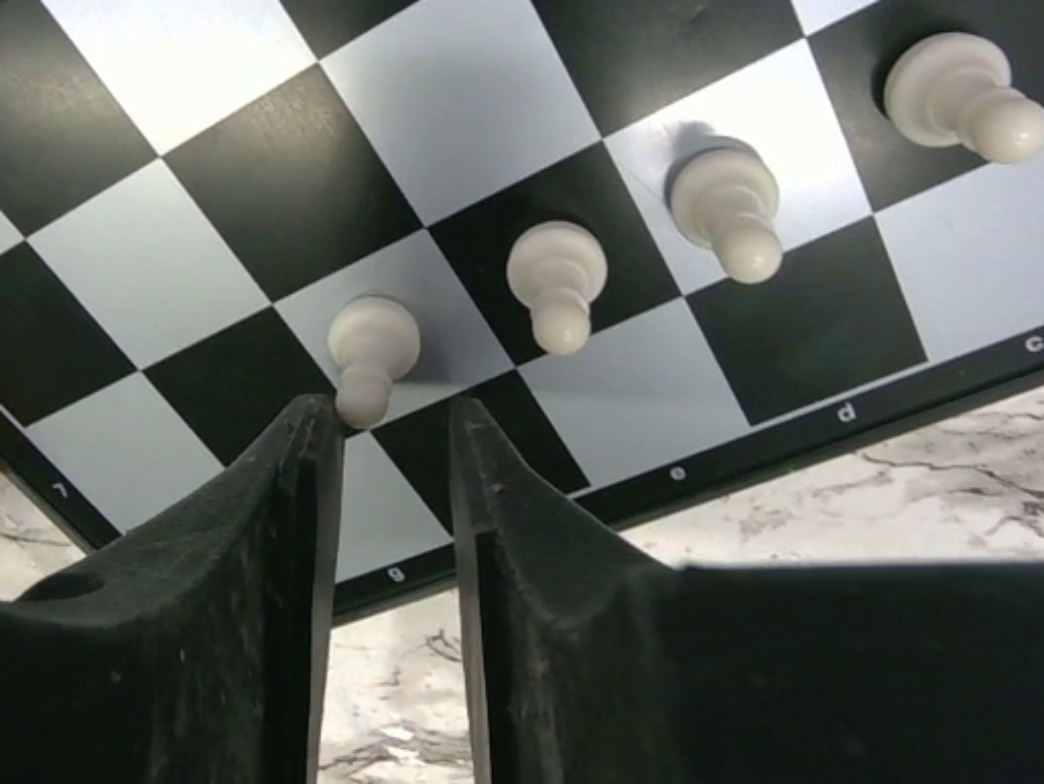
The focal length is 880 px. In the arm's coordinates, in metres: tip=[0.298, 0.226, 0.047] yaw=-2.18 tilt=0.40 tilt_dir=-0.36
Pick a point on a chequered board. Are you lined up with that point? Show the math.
Chequered board: pixel (175, 116)
Going straight down, the gripper lands at: (392, 414)
Gap right in the image ≈ -0.035 m
Gap up in the image ≈ 0.048 m
Image right, in the arm's axes = (cos(yaw), sin(yaw)) = (cos(-2.18), sin(-2.18)) = (-0.572, -0.820)
Image up, in the arm's axes = (-sin(yaw), cos(yaw)) = (0.820, -0.572)
Move = gap right × image right + gap up × image up = -0.035 × (-0.572, -0.820) + 0.048 × (0.820, -0.572) = (0.059, 0.001) m
New position = tip + move = (0.298, 0.226) + (0.059, 0.001) = (0.357, 0.227) m
Length of the move = √(0.059² + 0.001²) = 0.059 m
Lined up (within 0.02 m)? 0.059 ≥ 0.02, so no
